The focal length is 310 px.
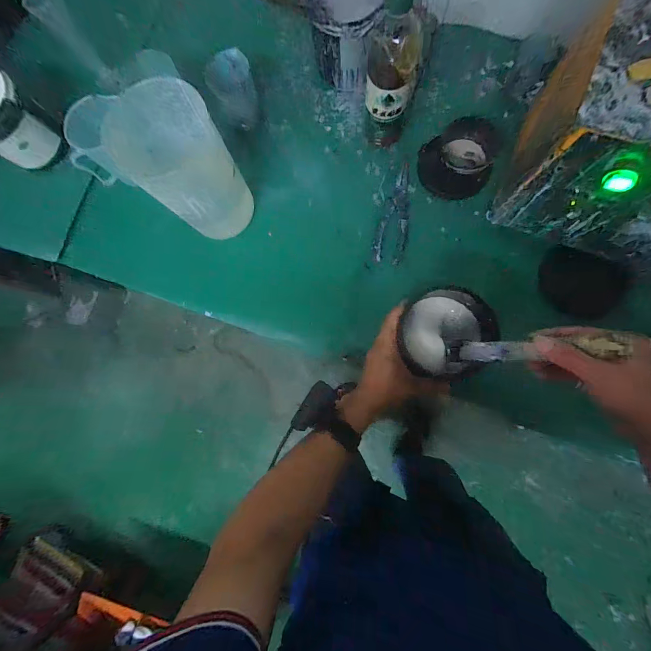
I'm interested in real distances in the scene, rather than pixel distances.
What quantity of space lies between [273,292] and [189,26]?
0.54 m

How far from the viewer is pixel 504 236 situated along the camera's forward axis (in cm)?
51.6

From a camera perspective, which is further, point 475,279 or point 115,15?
point 115,15

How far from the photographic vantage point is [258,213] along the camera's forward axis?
541 mm

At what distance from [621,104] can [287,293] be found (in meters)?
0.45

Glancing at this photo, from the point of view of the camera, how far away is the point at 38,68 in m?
0.67

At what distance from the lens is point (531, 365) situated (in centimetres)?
35.6

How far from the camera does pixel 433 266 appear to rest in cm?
51.8

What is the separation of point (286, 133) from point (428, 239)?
0.32m

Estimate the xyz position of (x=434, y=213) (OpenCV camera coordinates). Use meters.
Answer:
(0.190, -0.195, 0.541)

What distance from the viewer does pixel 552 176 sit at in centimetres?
38.0

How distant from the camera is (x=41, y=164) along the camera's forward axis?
58.1cm

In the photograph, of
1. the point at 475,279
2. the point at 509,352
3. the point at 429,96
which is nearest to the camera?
the point at 509,352

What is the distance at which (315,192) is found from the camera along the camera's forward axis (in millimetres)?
546

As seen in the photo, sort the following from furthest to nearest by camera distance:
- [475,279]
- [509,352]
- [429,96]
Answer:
[429,96] → [475,279] → [509,352]

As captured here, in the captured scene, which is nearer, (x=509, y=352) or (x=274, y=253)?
(x=509, y=352)

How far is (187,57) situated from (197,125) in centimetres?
30.5

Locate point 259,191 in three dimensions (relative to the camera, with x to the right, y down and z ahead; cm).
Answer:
(-11.6, -23.5, 54.3)

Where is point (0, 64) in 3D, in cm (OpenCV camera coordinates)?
(-67.0, -53.8, 63.9)

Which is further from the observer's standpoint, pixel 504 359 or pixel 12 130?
pixel 12 130

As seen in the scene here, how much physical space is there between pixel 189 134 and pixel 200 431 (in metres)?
0.42

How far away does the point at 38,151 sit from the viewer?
56.9cm

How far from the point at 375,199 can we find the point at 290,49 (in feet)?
1.12
